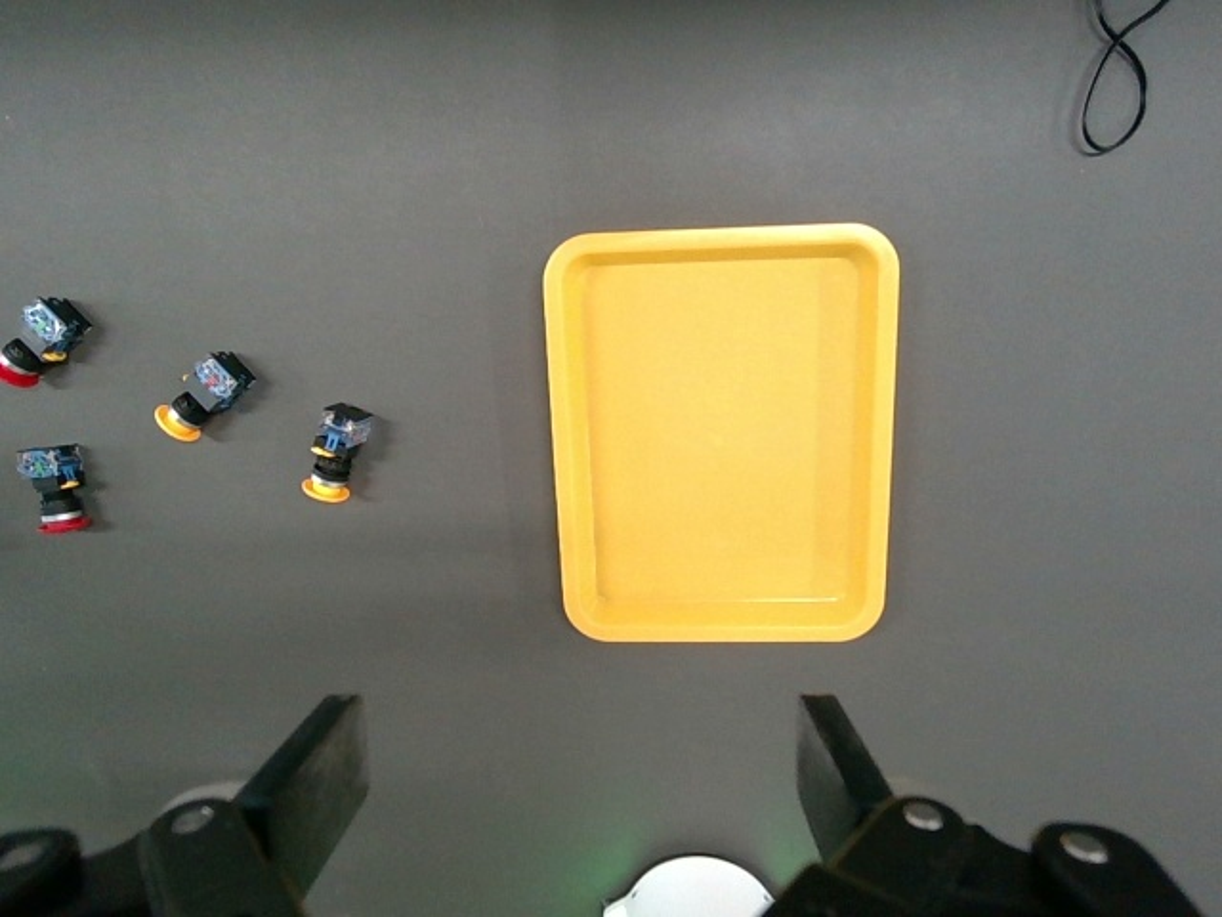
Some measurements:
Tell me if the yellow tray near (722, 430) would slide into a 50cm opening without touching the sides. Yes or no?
Yes

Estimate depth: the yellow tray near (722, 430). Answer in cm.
60.7cm

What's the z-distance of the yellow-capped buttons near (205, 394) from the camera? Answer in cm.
62.1cm

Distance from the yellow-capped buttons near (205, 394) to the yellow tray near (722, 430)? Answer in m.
0.436m

